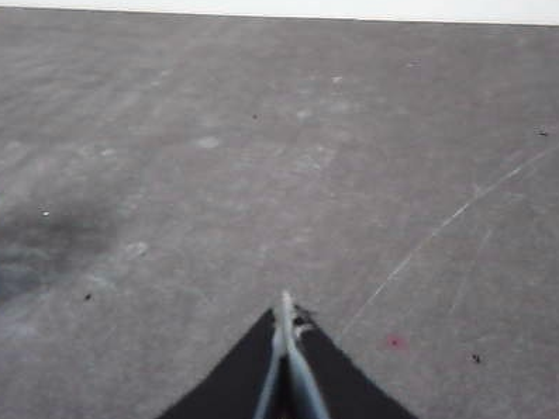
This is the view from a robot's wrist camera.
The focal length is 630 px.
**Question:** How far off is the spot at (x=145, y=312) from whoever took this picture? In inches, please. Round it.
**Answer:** 13 inches.

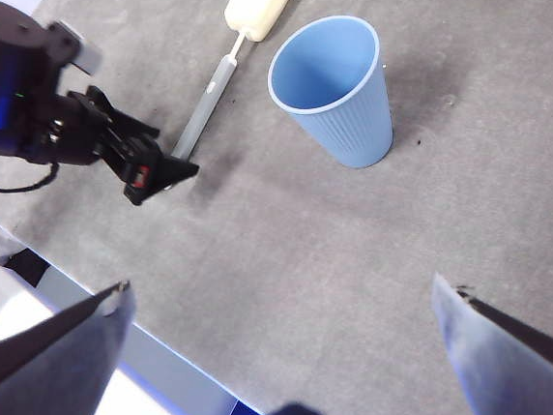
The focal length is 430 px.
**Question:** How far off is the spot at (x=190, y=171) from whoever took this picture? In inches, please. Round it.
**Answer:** 17 inches.

